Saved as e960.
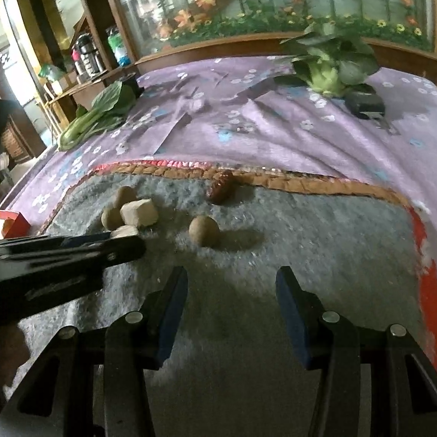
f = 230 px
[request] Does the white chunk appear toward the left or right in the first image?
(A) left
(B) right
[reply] A
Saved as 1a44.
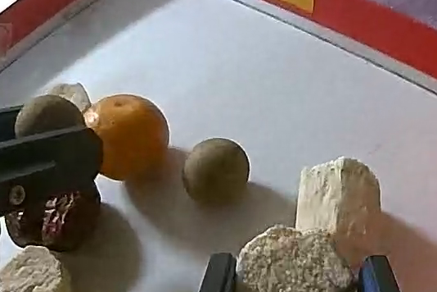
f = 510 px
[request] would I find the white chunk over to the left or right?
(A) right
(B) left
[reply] A
